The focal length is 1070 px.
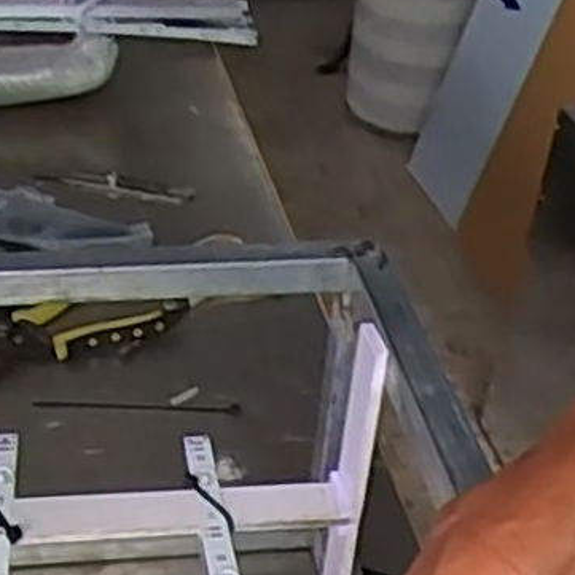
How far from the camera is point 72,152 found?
1.159 metres

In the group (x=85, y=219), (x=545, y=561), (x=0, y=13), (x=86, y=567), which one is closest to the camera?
(x=545, y=561)

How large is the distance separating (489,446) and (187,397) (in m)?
1.269

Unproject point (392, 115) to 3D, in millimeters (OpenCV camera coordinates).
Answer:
(271, -446, 2889)

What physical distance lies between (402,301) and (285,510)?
0.120 metres

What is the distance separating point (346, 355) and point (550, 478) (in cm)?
26.2

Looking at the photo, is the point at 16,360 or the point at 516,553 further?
the point at 16,360

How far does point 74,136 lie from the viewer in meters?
1.154

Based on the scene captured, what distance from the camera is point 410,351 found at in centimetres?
47.9

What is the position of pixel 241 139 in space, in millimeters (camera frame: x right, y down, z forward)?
(-49, -154, 1139)

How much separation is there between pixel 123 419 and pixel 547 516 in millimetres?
471

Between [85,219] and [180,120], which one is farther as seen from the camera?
[180,120]

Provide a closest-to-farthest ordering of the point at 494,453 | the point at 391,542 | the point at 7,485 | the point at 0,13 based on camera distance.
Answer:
the point at 7,485
the point at 391,542
the point at 0,13
the point at 494,453

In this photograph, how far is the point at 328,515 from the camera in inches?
20.95

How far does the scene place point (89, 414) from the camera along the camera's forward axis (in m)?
0.737

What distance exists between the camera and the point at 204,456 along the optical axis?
1.843ft

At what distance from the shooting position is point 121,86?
116.9 cm

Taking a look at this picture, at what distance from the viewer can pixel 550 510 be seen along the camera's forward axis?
0.311m

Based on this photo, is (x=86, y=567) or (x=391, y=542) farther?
(x=391, y=542)

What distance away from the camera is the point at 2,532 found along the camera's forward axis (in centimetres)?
49.6

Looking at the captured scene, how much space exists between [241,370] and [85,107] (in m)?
0.482

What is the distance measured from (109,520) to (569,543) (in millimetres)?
271

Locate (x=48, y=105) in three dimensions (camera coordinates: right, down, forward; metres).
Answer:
(-0.253, -0.192, 1.139)
